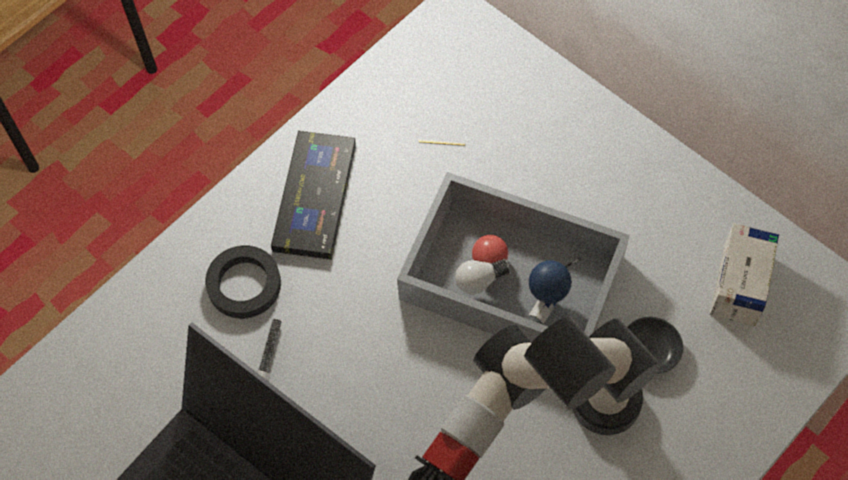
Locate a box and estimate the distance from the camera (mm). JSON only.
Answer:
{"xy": [313, 195], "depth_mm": 2090}

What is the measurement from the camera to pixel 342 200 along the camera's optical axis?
2.089 metres

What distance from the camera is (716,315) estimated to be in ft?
6.558

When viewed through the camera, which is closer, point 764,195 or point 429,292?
point 429,292

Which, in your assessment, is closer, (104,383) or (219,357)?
(219,357)

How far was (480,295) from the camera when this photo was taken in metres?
2.024

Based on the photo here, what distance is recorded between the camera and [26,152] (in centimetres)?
304.5

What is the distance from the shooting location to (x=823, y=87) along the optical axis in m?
1.962

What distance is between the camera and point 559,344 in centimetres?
160.6

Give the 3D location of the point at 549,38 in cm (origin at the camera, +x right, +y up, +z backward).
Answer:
(23.4, 37.5, -243.6)

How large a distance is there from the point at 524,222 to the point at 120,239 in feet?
4.272

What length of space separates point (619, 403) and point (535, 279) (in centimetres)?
22.3

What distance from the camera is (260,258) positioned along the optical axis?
6.688 feet

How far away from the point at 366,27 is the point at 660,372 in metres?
1.618

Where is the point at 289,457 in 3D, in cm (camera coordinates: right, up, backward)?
(-18.7, -30.2, -181.7)

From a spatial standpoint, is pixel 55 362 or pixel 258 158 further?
pixel 258 158

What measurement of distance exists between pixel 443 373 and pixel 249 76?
1.476 meters

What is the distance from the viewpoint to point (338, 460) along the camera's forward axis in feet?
5.704
